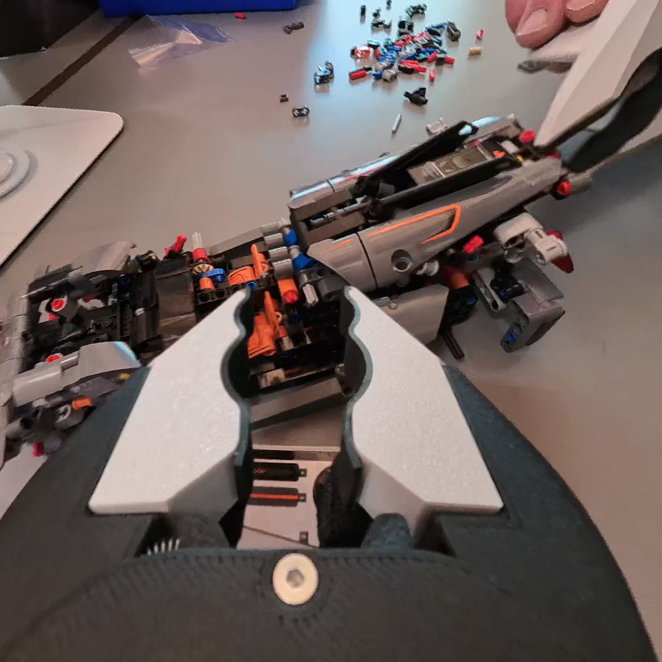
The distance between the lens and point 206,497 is 2.6 inches.
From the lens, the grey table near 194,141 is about 12.0 inches away.
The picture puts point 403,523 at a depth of 2.4 inches.
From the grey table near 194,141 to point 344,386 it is 10.5 inches.
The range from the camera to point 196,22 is 17.2 inches.
